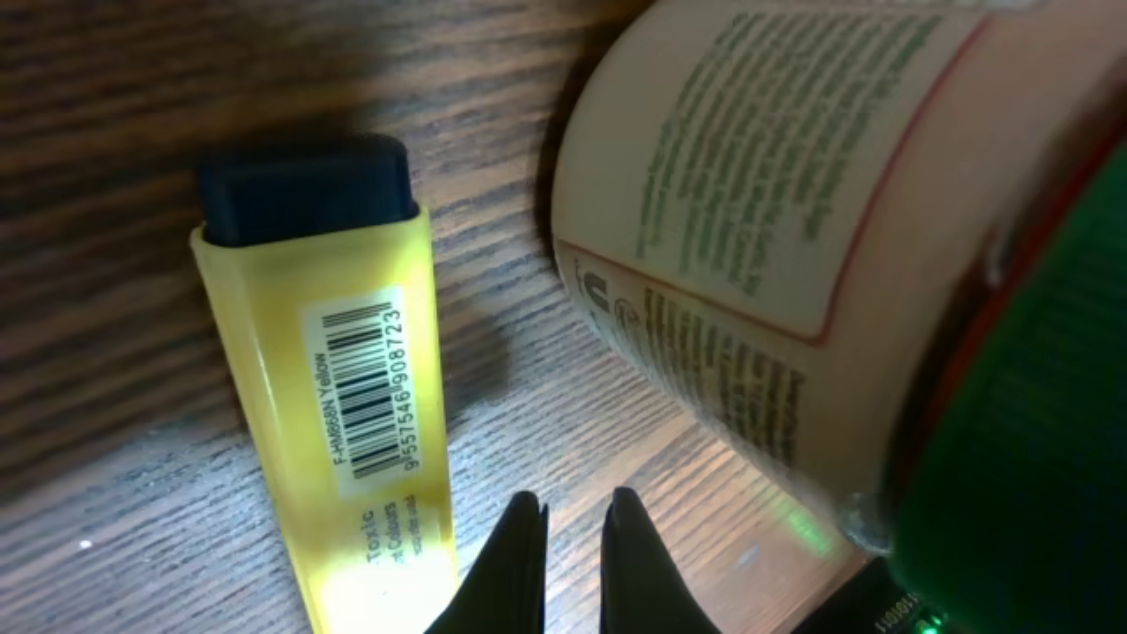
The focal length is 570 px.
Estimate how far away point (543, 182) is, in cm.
9.0
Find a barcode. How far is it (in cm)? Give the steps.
Pixel: (354, 326)
Edges: (320, 400), (411, 382)
Size in pixels = sqrt((411 - 320)^2 + (400 - 382)^2) = 93 px
Real size ≈ 1.2 cm
Depth = focal length * real size / size in pixels = 570 * 1.2 / 93 = 7.4 cm
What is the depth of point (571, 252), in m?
0.085
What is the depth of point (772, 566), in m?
0.226
